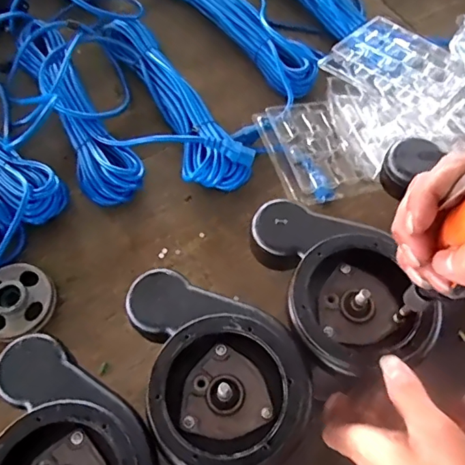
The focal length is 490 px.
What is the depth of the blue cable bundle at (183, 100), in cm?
69.0
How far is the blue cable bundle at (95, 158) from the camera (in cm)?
69.5
